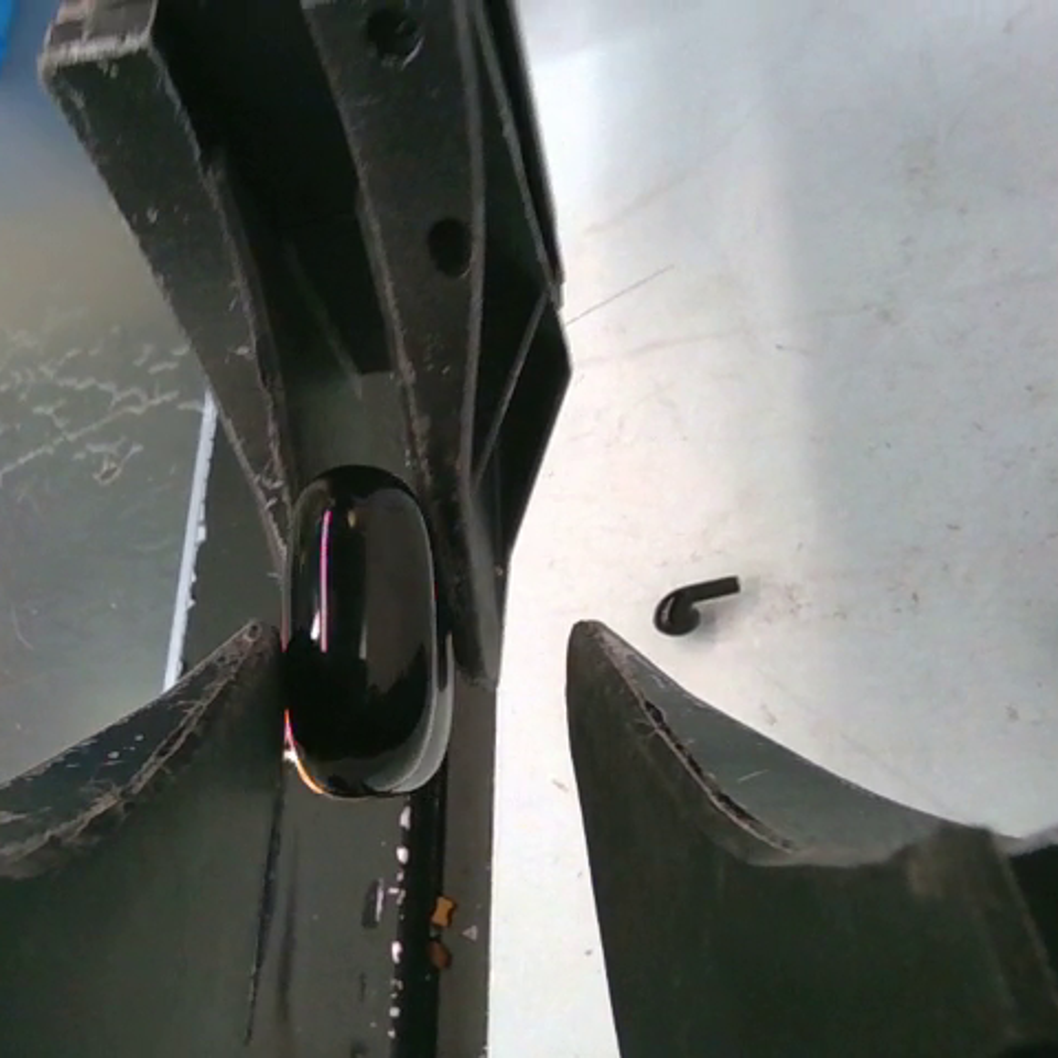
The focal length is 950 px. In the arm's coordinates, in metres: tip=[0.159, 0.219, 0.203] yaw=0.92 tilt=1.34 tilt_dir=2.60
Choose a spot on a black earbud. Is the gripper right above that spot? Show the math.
Black earbud: at (677, 611)
Spot straight below the gripper: (424, 644)
Gap right in the image ≈ 0.004 m
Gap up in the image ≈ 0.063 m
Image right, in the arm's axes = (cos(yaw), sin(yaw)) = (cos(0.92), sin(0.92)) = (0.606, 0.796)
Image up, in the arm's axes = (-sin(yaw), cos(yaw)) = (-0.796, 0.606)
Move = gap right × image right + gap up × image up = 0.004 × (0.606, 0.796) + 0.063 × (-0.796, 0.606) = (-0.048, 0.041) m
Target = tip + move = (0.159, 0.219) + (-0.048, 0.041) = (0.111, 0.260) m
Distance to move = √((-0.048)² + 0.041²) = 0.063 m
Lined up (within 0.02 m)? 0.063 ≥ 0.02, so no
